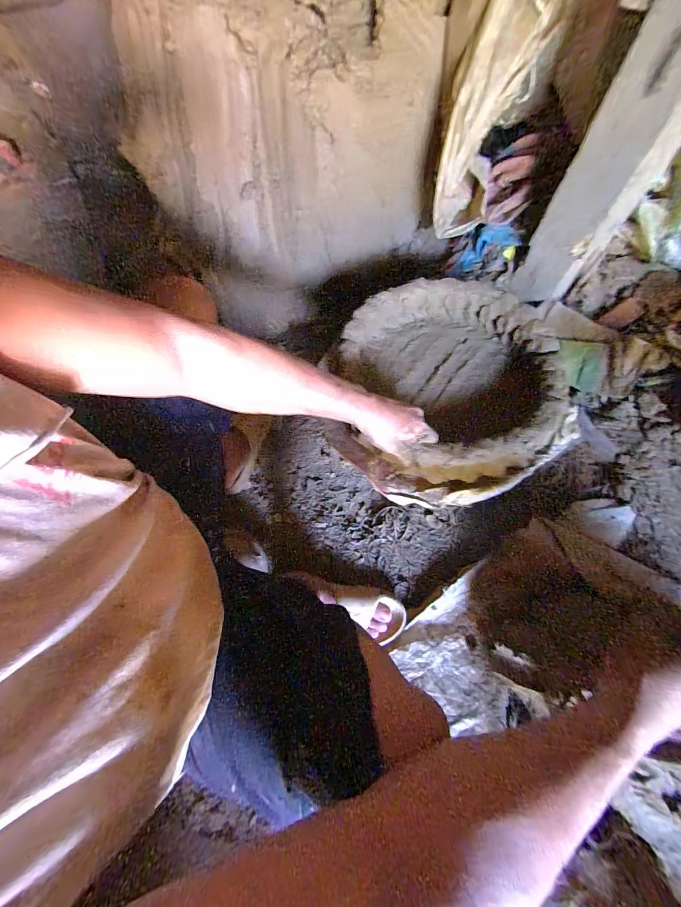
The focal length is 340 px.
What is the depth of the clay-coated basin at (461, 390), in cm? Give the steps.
Endpoints: (325, 424), (578, 423)
Real size ≈ 42.5 cm
Size in pixels = sqrt((578 - 325)^2 + (424 - 423)^2) = 253 px
Depth = focal length * real size / size in pixels = 340 * 42.5 / 253 = 57.1 cm
